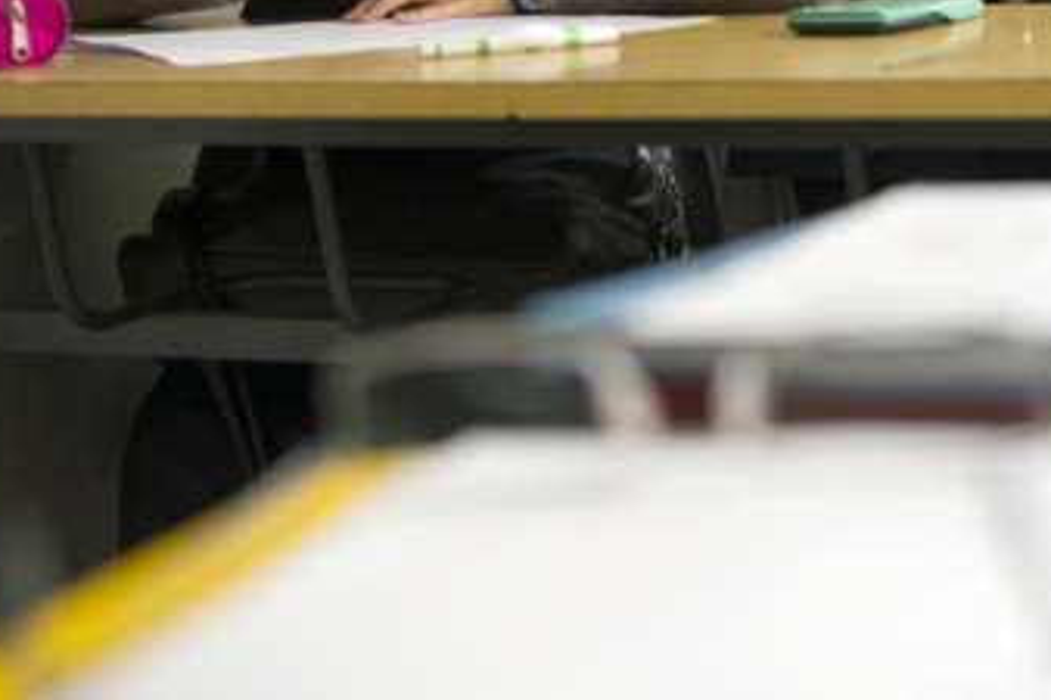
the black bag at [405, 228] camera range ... 1.99 meters
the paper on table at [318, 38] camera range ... 1.94 meters
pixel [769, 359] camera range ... 0.96 meters
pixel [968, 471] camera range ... 0.95 meters
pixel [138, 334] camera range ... 1.82 meters
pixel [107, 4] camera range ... 2.16 meters
